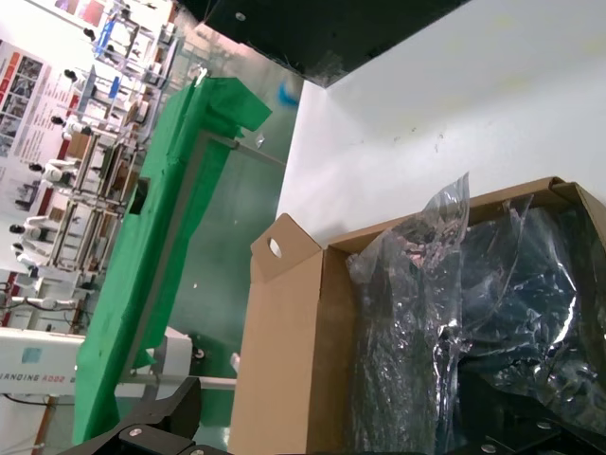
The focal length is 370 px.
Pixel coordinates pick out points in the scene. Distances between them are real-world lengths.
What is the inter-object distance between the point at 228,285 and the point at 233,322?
277 millimetres

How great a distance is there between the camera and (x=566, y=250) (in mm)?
189

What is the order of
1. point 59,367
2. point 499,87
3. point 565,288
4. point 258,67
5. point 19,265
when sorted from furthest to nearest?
1. point 19,265
2. point 258,67
3. point 59,367
4. point 499,87
5. point 565,288

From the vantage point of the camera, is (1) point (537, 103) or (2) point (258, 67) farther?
(2) point (258, 67)

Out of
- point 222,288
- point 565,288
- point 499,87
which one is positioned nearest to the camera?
point 565,288

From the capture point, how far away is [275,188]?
2.240 metres

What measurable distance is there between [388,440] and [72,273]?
742.0 centimetres

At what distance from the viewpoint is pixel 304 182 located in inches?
18.33

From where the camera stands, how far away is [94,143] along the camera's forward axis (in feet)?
21.216

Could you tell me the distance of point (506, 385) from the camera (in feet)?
0.651

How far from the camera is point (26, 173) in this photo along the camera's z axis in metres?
6.245

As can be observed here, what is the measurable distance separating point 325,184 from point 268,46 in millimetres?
171

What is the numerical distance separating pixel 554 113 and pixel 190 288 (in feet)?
9.441

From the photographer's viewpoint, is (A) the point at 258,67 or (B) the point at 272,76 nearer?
(B) the point at 272,76

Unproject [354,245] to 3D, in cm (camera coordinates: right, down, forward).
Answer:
(4.3, 1.6, 30.1)

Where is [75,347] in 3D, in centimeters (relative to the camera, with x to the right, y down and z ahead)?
(-125.7, 67.5, 204.3)

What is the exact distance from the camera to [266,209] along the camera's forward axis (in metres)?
2.255

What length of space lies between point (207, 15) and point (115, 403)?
1185 millimetres

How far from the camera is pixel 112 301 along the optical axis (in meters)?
1.265

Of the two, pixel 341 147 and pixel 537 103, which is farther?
pixel 341 147

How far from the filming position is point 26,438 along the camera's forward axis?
503.2 cm

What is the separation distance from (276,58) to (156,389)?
211.7cm

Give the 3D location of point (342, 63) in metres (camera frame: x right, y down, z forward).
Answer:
(0.048, -0.191, 0.437)
